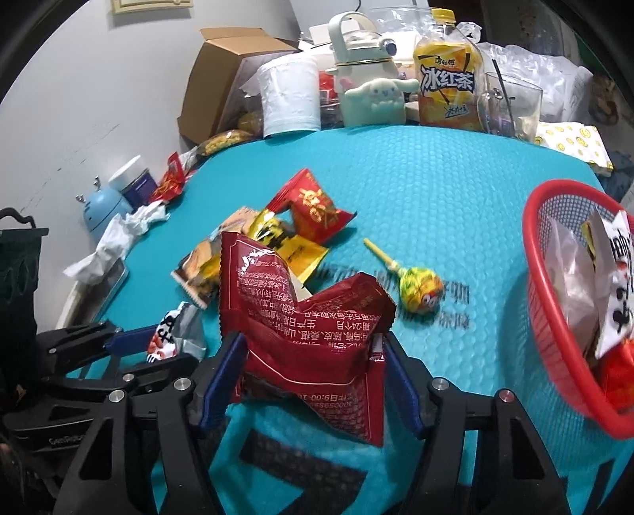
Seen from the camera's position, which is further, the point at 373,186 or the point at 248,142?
the point at 248,142

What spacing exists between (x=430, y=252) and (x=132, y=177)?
43.7 cm

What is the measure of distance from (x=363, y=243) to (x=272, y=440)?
15.0 cm

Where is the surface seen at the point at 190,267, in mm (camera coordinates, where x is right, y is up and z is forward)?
(-102, 2, 188)

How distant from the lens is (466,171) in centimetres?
19.2

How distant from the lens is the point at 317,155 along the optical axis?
10.55 inches

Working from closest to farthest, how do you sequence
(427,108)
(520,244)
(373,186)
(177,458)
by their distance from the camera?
(177,458), (520,244), (373,186), (427,108)

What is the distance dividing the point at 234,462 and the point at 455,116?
40.8cm

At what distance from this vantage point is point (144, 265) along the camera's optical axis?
0.831 ft

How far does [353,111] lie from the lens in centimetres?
27.4

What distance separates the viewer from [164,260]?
24.5 centimetres

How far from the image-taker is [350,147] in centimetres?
25.8

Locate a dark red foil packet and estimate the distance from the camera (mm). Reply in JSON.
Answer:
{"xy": [313, 337], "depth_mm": 100}

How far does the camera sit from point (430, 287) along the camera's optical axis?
123 mm

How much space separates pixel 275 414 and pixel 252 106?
475mm

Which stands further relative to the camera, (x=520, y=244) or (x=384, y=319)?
(x=520, y=244)

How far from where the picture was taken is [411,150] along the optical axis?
0.745 feet

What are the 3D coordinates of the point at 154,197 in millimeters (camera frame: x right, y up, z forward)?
(-251, 117, 321)
